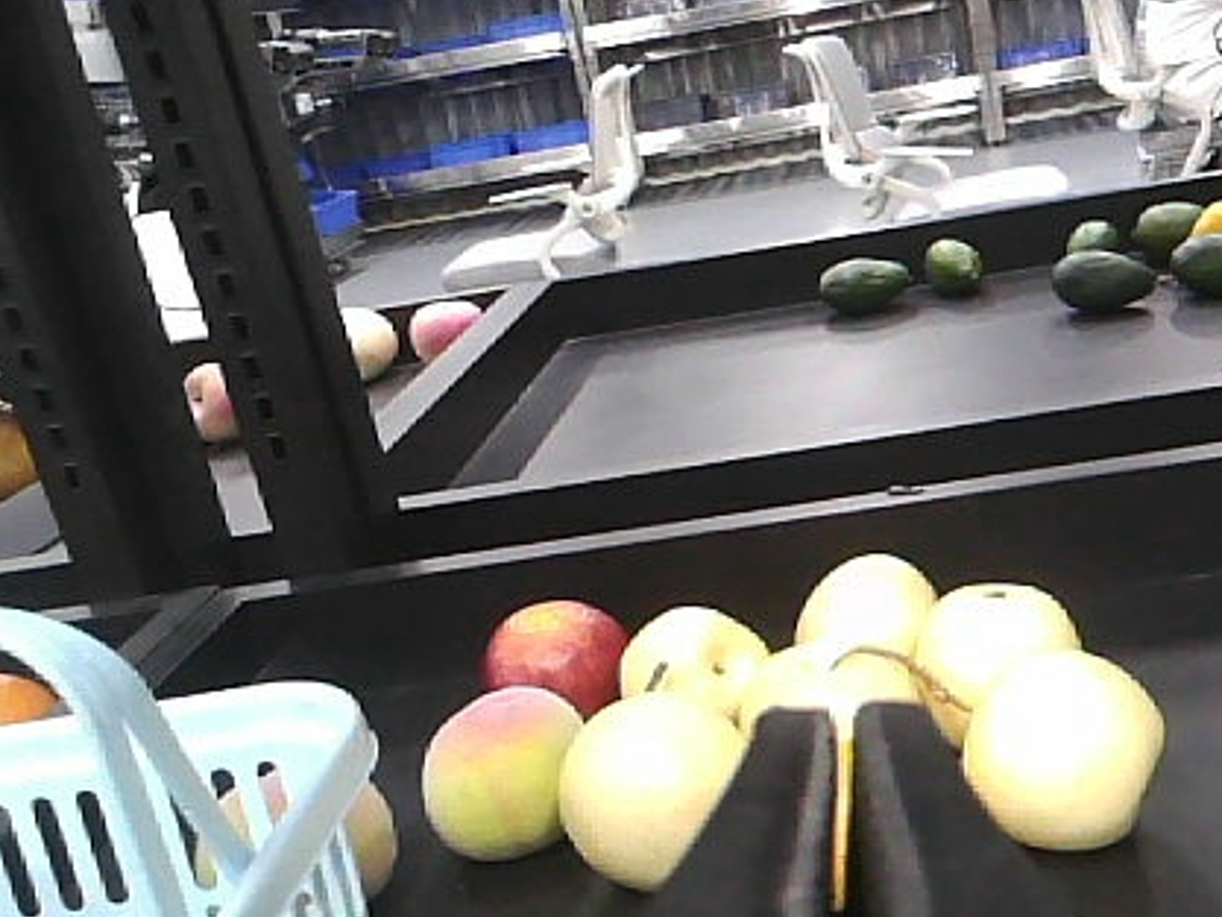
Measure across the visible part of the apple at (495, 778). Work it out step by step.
Real size ~ 7.9 cm
Endpoints: (480, 861), (512, 688)
Size in the image = sqrt((512 - 480)**2 + (861 - 688)**2) = 176 px
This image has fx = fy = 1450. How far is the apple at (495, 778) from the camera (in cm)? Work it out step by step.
Depth = focal length * real size / size in the image = 1450 * 7.9 / 176 = 65.1 cm
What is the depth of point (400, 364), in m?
1.673
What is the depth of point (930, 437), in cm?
92.3
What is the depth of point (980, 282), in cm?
158.0
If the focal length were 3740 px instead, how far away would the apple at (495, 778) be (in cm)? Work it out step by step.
Depth = focal length * real size / size in the image = 3740 * 7.9 / 176 = 167.9 cm
